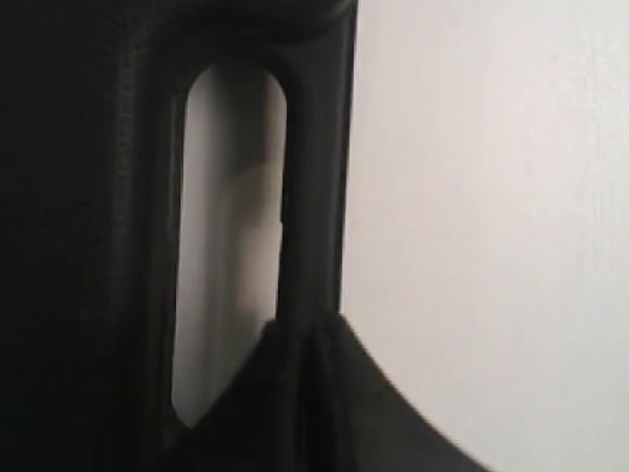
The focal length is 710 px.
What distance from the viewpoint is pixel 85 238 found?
0.433 ft

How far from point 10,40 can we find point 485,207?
12.7 centimetres

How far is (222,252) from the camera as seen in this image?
0.192 meters

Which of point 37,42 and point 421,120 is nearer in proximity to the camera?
point 37,42

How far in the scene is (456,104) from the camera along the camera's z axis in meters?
0.194

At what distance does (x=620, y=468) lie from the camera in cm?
20.9

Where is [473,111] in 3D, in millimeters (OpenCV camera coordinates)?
(43, -34, 195)

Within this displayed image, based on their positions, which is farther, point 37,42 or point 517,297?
point 517,297

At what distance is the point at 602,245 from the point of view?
0.664ft

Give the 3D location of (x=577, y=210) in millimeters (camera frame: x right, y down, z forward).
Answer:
(73, -7, 201)

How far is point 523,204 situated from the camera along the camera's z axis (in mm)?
199

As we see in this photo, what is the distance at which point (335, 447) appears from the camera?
8.3 centimetres

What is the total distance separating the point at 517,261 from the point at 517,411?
0.139ft

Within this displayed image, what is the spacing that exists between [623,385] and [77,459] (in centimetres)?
14.9

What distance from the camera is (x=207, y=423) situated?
8.2cm

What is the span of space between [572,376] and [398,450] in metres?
0.145

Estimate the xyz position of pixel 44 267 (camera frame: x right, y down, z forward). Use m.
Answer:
(-0.050, 0.006, 0.132)

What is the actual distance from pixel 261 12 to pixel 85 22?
32mm

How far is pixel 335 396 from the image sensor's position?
0.090m

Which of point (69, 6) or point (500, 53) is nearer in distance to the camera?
point (69, 6)
